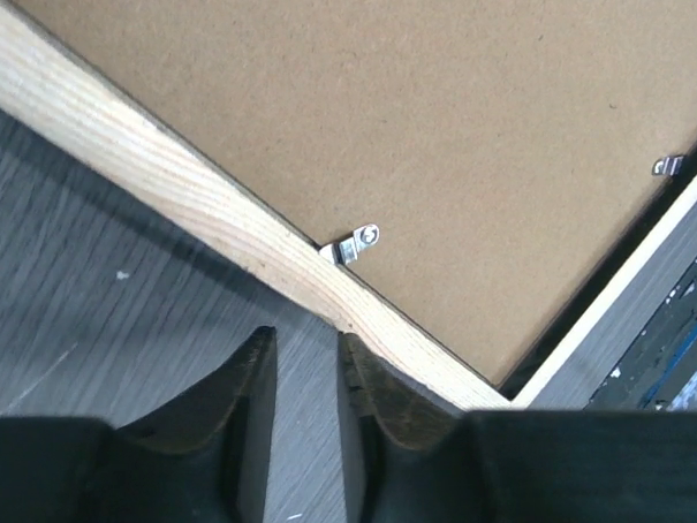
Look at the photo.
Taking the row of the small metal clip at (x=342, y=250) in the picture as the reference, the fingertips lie below it.
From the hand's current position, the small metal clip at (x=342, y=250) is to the right.
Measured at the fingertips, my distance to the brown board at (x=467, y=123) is 8.3 centimetres.
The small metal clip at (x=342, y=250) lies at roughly 15.0 centimetres from the camera.
